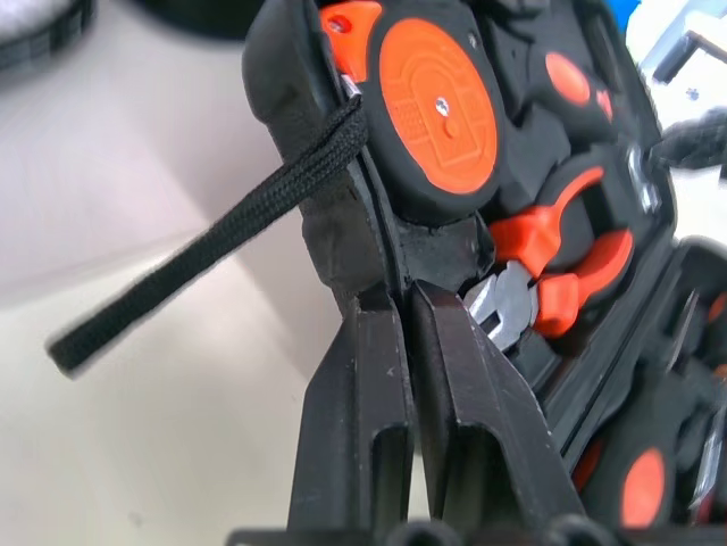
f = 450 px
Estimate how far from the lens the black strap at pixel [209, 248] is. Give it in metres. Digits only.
0.078
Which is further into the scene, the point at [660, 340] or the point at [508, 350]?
point at [660, 340]
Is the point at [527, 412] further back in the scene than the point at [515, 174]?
No
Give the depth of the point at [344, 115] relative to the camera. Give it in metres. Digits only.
0.088
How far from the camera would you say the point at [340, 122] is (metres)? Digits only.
0.088
